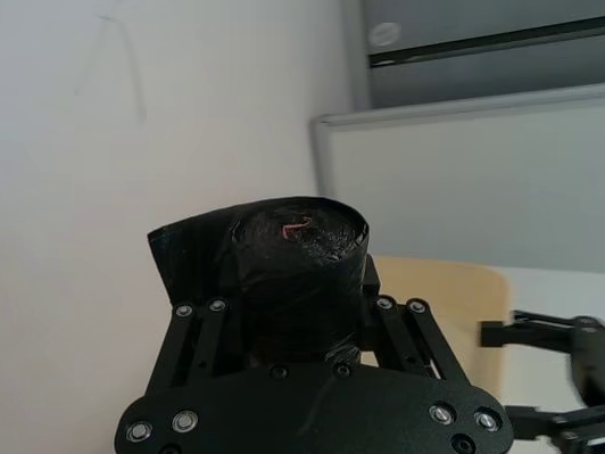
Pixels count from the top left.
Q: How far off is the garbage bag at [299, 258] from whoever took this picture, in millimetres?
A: 146 millimetres
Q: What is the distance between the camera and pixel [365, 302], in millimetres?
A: 161 millimetres
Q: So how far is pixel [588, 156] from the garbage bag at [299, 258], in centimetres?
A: 75 centimetres
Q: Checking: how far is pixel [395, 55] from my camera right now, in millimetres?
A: 1113 millimetres
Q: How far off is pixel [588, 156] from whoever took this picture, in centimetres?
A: 73 centimetres
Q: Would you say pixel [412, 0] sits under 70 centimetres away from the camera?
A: no
